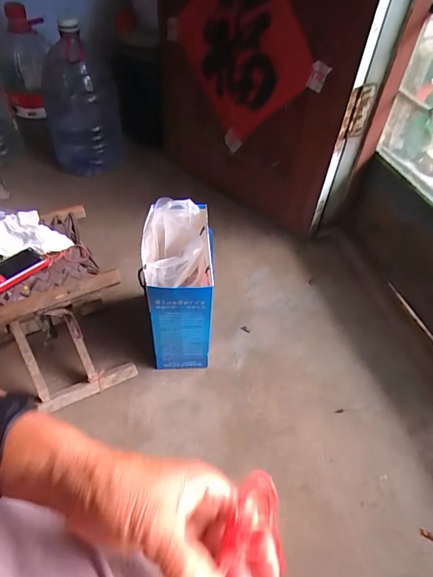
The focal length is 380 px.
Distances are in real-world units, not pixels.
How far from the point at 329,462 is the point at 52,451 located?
0.64 metres

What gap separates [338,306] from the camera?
103.1 cm

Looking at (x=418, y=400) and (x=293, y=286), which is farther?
(x=293, y=286)

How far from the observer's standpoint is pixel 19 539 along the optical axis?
0.913 feet

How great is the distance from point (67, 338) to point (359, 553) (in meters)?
0.71

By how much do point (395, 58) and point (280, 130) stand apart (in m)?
0.34

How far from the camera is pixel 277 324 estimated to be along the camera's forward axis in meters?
0.98

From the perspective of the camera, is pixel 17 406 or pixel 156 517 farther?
pixel 17 406

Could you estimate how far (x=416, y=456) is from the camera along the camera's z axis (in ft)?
2.52

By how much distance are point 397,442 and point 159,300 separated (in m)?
0.56

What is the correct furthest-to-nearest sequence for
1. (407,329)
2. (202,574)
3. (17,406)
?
1. (407,329)
2. (17,406)
3. (202,574)

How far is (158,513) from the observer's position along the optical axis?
22.6cm

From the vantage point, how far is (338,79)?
2.738 feet

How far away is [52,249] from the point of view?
0.70 meters

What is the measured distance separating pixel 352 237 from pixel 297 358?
46.5 cm

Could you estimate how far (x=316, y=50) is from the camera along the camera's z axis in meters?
0.79

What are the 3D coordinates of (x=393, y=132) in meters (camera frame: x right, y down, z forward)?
(0.671, -0.594, 1.453)

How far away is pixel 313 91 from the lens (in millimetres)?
893

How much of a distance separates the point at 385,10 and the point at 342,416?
0.82m

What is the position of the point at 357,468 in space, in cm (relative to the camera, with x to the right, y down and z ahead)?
(27.3, 34.8, 74.1)

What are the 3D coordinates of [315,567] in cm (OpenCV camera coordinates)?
(16.6, 46.5, 63.8)

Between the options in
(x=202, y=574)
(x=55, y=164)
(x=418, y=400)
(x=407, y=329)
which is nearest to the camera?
(x=202, y=574)

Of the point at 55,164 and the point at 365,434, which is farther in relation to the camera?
the point at 55,164
